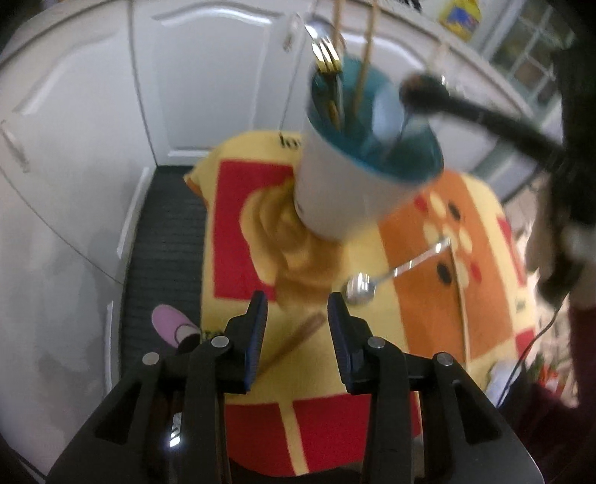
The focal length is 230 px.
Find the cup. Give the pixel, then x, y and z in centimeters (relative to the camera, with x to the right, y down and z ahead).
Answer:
(369, 163), at (4.2, -4.6, 12.6)

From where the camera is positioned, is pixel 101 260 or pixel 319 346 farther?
pixel 101 260

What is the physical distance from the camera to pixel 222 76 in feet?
1.588

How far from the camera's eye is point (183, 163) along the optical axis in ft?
2.478

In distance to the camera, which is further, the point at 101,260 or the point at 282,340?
the point at 101,260

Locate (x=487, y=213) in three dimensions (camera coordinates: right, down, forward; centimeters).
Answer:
(38.4, -6.0, 35.4)

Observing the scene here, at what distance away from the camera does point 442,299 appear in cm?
23.5

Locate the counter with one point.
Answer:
[424, 311]

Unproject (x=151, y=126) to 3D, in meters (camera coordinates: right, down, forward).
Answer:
(-0.476, -0.380, 0.583)

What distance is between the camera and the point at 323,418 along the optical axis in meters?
0.155

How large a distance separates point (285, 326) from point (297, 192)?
122mm

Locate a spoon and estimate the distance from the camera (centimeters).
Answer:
(362, 289), 20.7 centimeters

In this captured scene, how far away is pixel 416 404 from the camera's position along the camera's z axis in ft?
0.552

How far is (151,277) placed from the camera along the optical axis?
2.022 feet

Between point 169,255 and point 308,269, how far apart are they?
615 millimetres

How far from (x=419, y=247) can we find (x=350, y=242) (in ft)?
0.319

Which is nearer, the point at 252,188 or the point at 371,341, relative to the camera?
the point at 371,341

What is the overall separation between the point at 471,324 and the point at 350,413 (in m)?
0.199

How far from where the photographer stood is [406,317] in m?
0.214

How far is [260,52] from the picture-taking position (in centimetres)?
43.4
